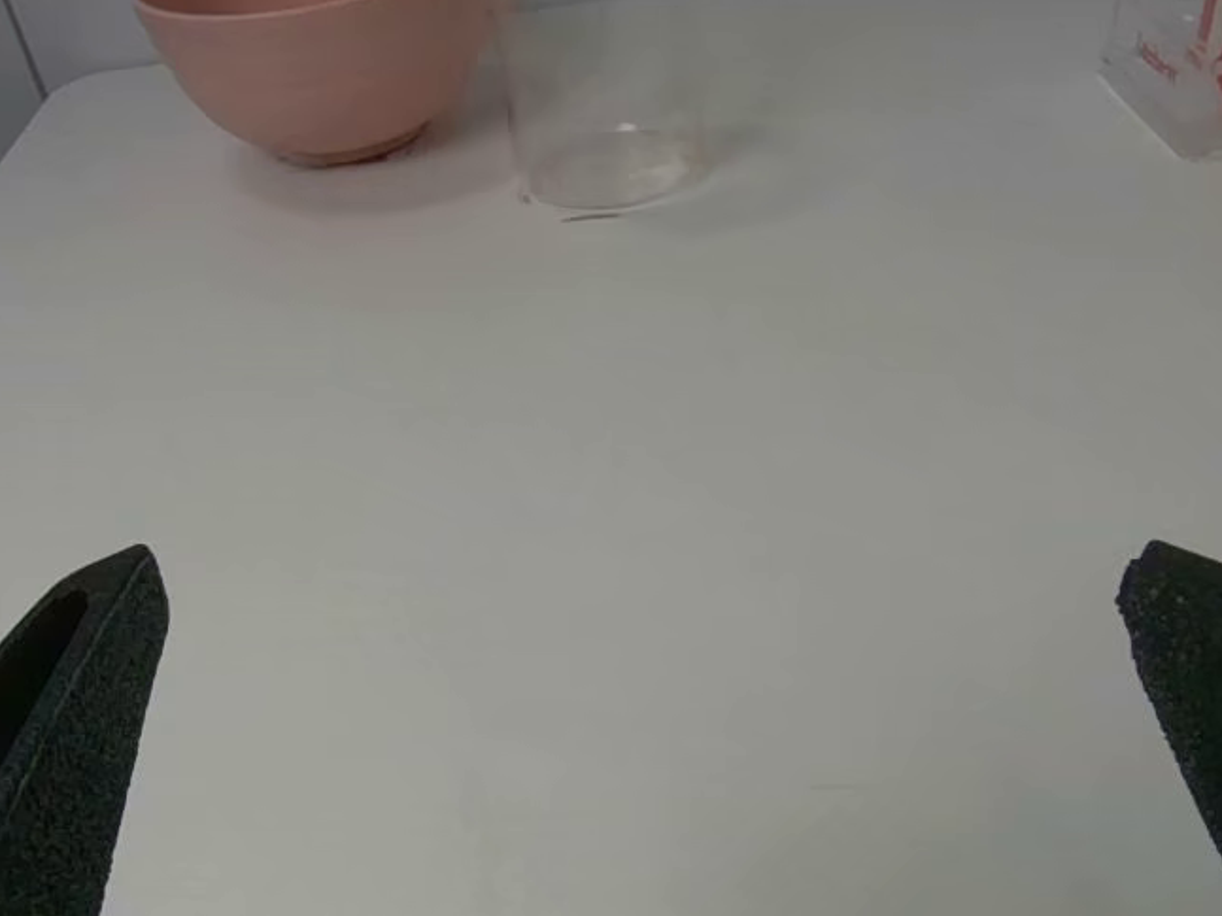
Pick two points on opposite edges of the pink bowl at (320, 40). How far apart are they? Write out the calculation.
Real size ≈ 12.4 cm
Opposite edges: (161, 56), (476, 56)
Size in the image = 476 - 161 = 315 px
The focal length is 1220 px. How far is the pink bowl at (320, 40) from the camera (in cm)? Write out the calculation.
Distance = focal length × real size / size in the image = 1220 × 12.4 / 315 = 48.0 cm
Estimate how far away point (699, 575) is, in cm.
31.3
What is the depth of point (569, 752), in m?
0.277
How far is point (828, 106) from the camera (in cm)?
49.1
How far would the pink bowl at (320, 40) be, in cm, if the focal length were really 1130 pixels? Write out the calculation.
Distance = focal length × real size / size in the image = 1130 × 12.4 / 315 = 44.5 cm
